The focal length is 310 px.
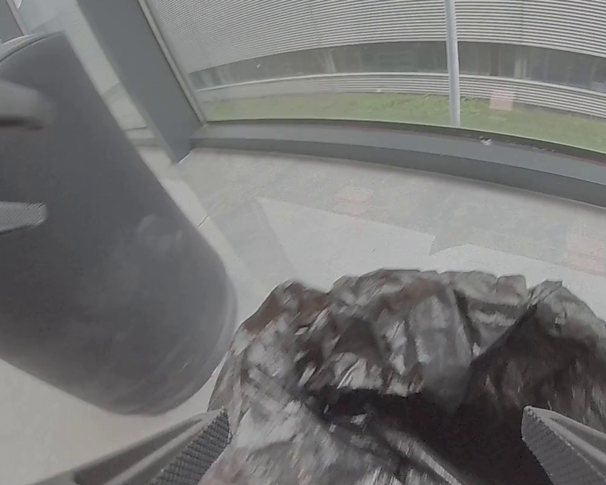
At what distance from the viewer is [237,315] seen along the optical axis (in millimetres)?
489

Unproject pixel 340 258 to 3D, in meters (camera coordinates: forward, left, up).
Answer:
(0.490, -0.060, -0.026)

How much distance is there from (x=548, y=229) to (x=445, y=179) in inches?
8.18

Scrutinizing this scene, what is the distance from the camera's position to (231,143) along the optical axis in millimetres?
880

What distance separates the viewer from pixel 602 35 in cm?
26.7

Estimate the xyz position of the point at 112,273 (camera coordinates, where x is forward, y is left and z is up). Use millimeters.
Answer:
(288, 188, -28)

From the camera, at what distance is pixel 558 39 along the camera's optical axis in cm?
31.9

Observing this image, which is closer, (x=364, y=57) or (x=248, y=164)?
(x=364, y=57)

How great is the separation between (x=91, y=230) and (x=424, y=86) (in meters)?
0.57

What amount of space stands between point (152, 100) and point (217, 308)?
773mm

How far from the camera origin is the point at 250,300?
1.639 ft

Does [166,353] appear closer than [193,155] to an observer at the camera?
Yes

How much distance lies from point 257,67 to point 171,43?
33.7 centimetres

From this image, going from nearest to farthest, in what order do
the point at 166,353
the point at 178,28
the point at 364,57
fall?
the point at 166,353 → the point at 364,57 → the point at 178,28

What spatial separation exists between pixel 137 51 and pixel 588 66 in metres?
1.06

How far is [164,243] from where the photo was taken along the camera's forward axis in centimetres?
34.7

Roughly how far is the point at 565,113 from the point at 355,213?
0.41 meters

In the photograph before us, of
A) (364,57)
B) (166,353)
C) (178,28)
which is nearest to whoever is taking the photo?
(166,353)

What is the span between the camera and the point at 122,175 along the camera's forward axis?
30.5 cm

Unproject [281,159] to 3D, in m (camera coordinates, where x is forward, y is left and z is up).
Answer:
(0.764, 0.055, 0.204)

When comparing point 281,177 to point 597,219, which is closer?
point 597,219

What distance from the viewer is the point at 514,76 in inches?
15.93

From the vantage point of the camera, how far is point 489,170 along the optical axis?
1.544 ft
